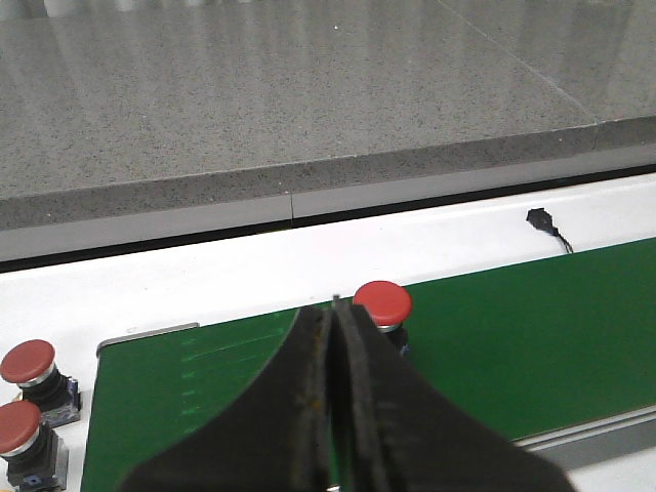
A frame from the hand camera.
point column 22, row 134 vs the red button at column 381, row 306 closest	red button at column 381, row 306
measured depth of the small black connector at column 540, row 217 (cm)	61
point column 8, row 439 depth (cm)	34
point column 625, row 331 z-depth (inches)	16
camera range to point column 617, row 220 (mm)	608
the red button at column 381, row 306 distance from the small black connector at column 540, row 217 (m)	0.34
